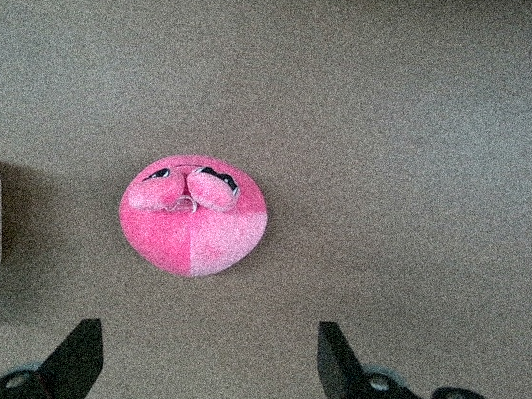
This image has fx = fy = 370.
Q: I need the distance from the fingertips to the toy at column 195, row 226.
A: About 0.257 m straight-line.
